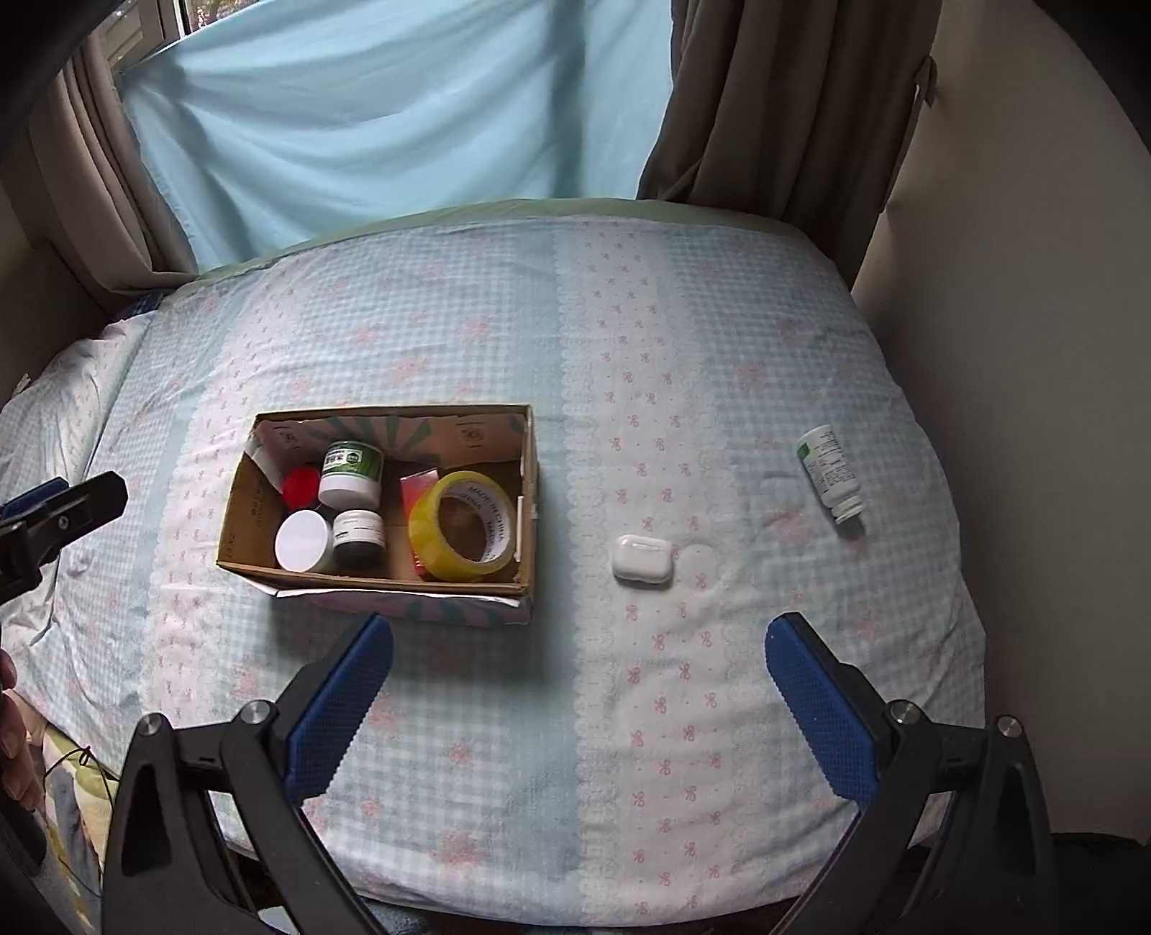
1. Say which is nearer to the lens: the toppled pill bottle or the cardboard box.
cardboard box
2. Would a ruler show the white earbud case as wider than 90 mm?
no
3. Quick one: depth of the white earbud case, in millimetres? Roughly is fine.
416
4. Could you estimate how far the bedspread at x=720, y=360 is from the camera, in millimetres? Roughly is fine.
530
